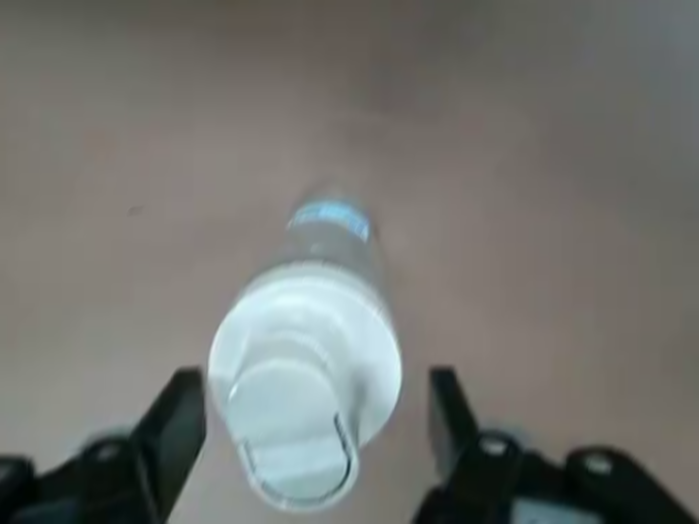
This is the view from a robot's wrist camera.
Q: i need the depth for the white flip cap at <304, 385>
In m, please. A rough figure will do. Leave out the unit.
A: 0.13
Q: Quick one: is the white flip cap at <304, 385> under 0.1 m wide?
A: Yes
